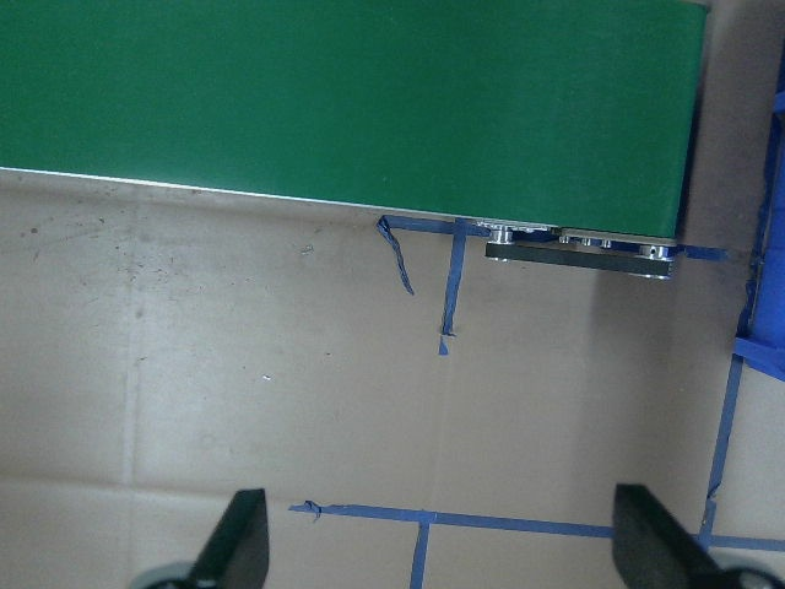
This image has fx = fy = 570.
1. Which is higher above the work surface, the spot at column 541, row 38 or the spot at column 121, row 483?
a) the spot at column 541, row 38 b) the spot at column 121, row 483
a
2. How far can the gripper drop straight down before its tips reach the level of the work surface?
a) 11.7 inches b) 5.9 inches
a
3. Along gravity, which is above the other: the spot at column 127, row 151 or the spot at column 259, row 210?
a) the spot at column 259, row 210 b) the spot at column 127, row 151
b
